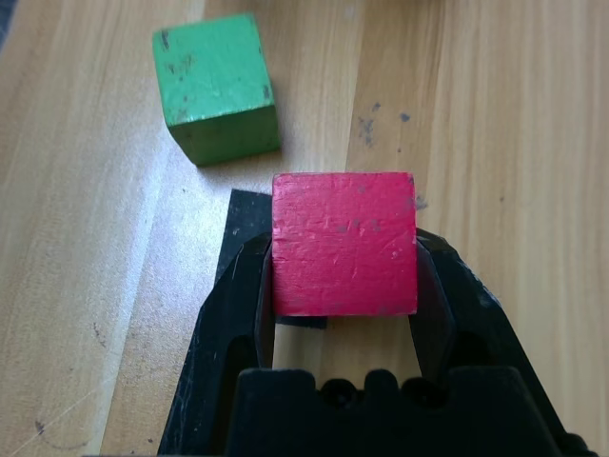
<question>Suppose the red block at x=343, y=226 was accidentally set down in the green block at x=214, y=83's spot. To return it, should it go right or left in this view?</question>
<answer>right</answer>
<question>Turn the picture a quarter turn clockwise: would the green block at x=214, y=83 be above or below the red block at x=343, y=226?</question>
<answer>above</answer>
